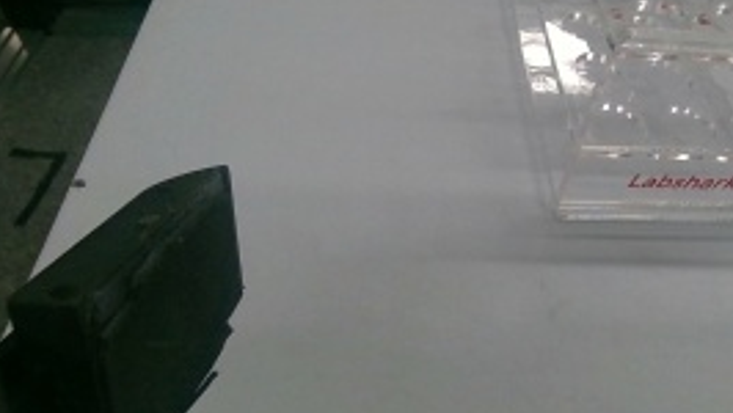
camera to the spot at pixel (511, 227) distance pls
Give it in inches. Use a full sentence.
The camera is separated from the spot at pixel (511, 227) by 7.6 in.
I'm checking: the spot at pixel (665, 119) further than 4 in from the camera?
yep
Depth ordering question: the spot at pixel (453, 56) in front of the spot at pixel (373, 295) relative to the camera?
nope
